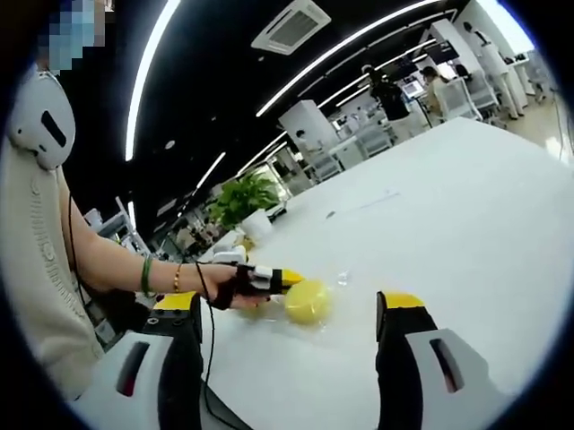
Prompt: Hey, which is nearer the camera, pixel (328,53) or pixel (374,220)?
A: pixel (328,53)
B: pixel (374,220)
Response: B

Prompt: What margin of depth does pixel (352,129) have over pixel (416,265)?
A: 2.98 metres
B: 8.33 metres
C: 4.99 metres
Response: C

Prompt: Tell me if pixel (315,294) is nearer to the camera than 0.2 metres.
A: Yes
B: No
Response: B

Prompt: How far is pixel (300,183) from me, looking through this camera?
A: 2.16 metres
B: 3.50 metres
C: 5.67 metres
D: 9.18 metres
Response: C

Prompt: distance camera pixel (202,195)
A: 5.76 metres
B: 12.40 metres
Response: A

Prompt: How far apart, point to point, are pixel (300,183) and pixel (416,265)?
A: 2.72 metres
B: 5.53 metres
Response: B

